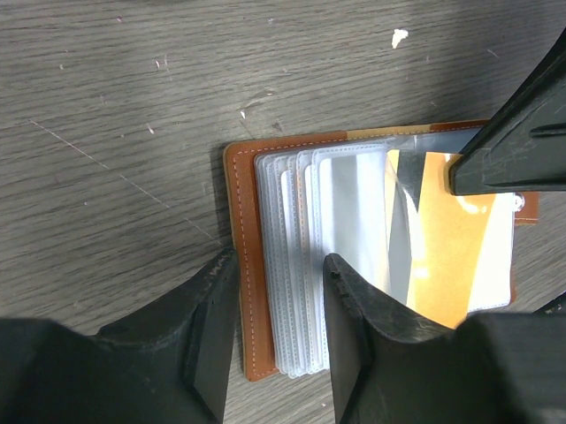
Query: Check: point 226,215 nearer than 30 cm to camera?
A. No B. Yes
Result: B
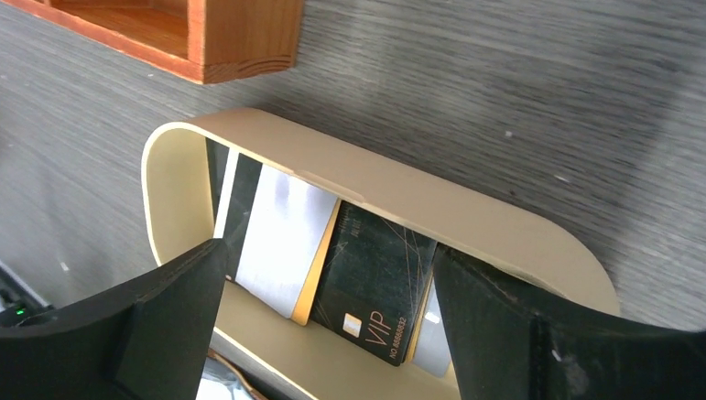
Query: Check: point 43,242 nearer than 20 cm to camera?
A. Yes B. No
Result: B
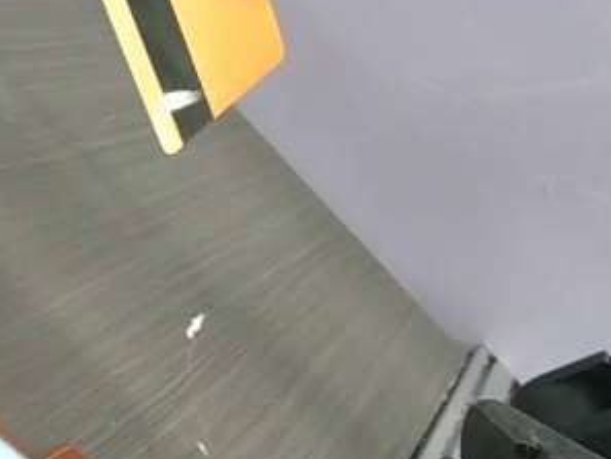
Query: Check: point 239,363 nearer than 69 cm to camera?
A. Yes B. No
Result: A
